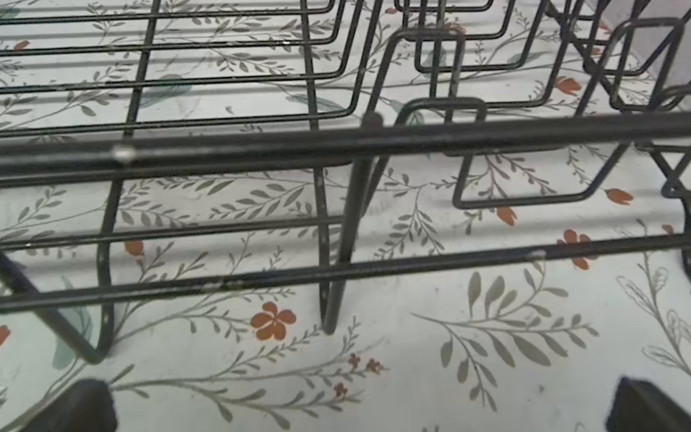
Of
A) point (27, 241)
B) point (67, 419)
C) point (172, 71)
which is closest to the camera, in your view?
point (67, 419)

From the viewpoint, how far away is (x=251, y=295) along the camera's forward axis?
204mm

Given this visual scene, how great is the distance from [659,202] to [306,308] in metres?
0.17

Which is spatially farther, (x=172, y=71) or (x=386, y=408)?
(x=172, y=71)

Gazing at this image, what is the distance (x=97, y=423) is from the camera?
0.339 ft

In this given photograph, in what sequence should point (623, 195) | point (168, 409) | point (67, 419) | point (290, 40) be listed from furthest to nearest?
point (290, 40) → point (623, 195) → point (168, 409) → point (67, 419)

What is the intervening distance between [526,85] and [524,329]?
0.457 feet

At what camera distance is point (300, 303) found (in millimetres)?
203

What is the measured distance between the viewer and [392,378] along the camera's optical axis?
0.19m

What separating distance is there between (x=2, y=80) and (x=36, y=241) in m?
0.11

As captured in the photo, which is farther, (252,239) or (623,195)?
(623,195)

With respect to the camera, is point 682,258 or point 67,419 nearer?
point 67,419

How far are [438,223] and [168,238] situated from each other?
0.11 m

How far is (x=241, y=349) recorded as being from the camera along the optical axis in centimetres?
19.3

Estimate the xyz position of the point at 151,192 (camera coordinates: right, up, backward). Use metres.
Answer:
(-0.083, 0.012, -0.229)

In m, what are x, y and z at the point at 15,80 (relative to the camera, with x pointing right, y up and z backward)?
(-0.168, 0.066, -0.265)

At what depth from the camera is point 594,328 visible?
20.3 centimetres

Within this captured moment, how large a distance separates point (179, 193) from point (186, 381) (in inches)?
2.99

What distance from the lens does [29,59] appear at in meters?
0.27

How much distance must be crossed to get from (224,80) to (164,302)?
0.389 ft

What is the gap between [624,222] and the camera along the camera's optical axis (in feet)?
0.76

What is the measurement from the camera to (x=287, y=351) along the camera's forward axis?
0.19 m

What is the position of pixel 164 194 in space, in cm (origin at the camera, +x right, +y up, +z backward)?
(-7.7, 1.1, -22.9)
